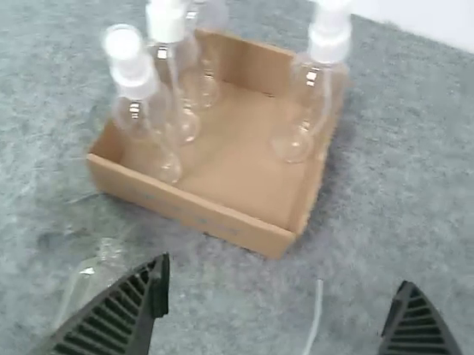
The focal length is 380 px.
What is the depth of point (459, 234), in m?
0.308
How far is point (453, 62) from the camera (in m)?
0.390
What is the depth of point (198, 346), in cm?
27.0
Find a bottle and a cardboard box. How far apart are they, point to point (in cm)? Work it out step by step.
Bottle: pixel (318, 73), depth ≈ 24.2 cm
Cardboard box: pixel (239, 194), depth ≈ 31.8 cm
Offset across the image ≈ 8.6 cm
Depth offset = 31.8 − 24.2 = 7.6 cm
Straight-line distance = √(offset across the image² + depth offset²) = √(8.6² + 7.6²) = 11.5 cm
